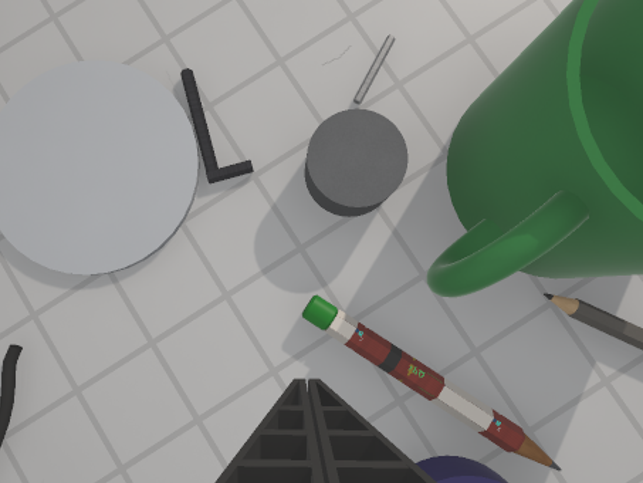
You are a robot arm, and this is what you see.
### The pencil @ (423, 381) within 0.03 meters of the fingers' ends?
no

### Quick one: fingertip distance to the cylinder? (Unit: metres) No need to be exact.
0.08 meters

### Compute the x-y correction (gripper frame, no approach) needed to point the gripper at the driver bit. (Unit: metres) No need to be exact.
right 0.03 meters, then up 0.10 meters

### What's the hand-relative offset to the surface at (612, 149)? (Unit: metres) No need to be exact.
right 0.13 meters, then up 0.07 meters, then forward 0.07 meters

